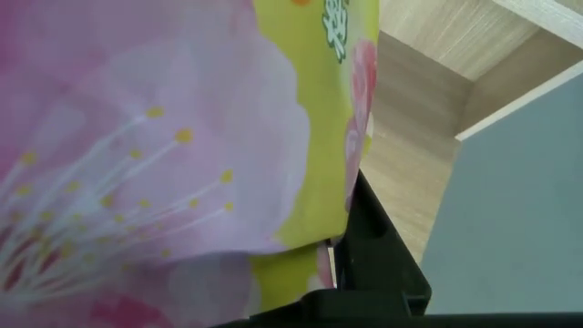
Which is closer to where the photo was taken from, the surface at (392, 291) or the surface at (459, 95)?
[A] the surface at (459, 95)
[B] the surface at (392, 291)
[B] the surface at (392, 291)

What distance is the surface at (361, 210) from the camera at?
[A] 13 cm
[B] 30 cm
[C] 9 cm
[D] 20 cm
[C] 9 cm

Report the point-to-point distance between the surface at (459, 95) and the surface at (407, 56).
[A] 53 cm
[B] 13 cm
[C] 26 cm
[B] 13 cm

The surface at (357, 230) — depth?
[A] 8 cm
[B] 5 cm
[A] 8 cm

